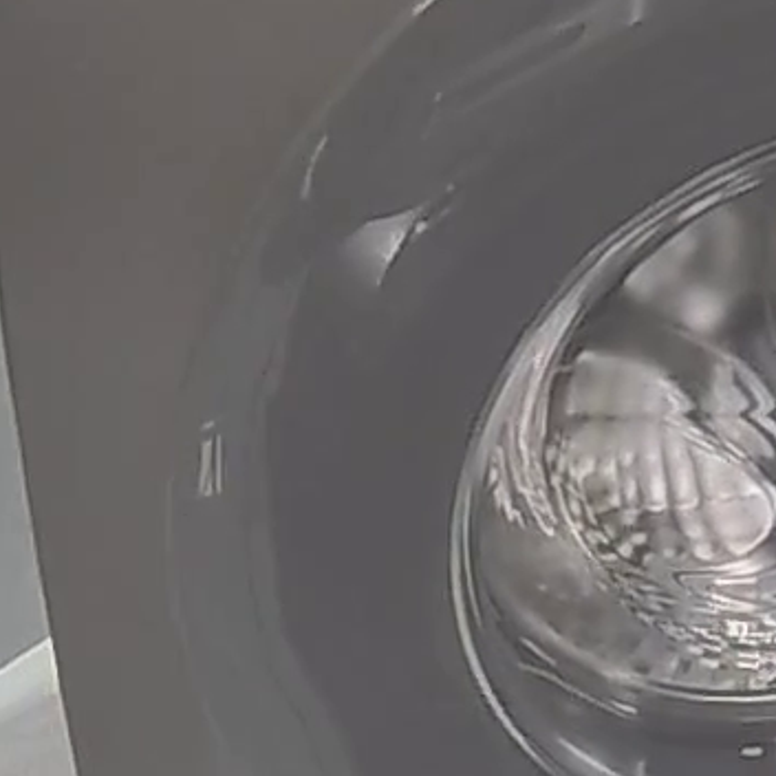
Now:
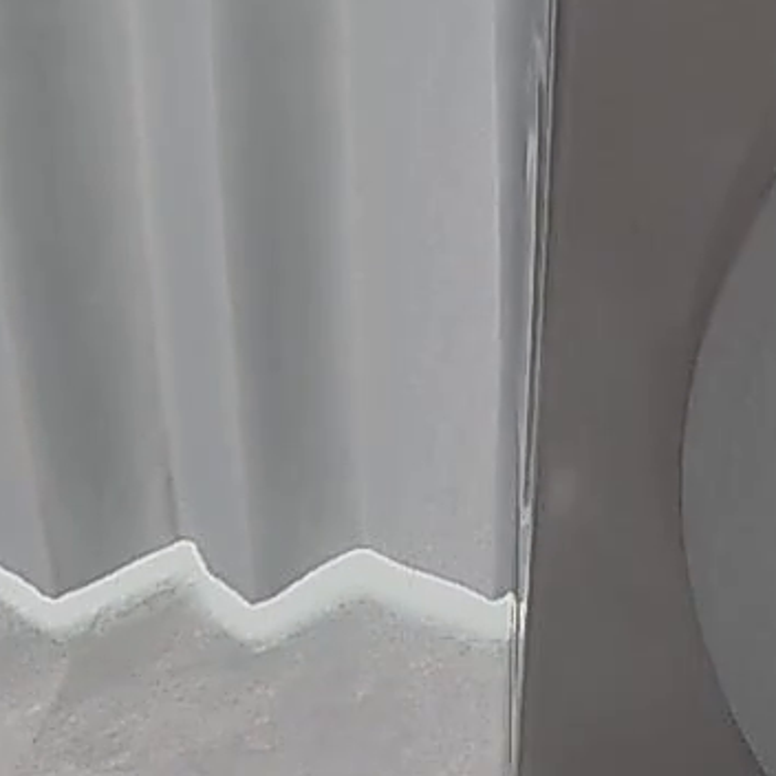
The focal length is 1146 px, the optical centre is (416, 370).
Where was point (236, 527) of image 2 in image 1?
out of view
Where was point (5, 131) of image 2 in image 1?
out of view
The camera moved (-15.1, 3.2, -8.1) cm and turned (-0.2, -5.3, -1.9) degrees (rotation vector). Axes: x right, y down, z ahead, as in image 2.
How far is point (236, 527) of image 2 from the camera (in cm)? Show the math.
In image 1: out of view, so can't triangulate
Estimated depth ≈ 107.1 cm
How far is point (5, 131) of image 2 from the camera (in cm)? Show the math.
In image 1: out of view, so can't triangulate
Estimated depth ≈ 94.5 cm
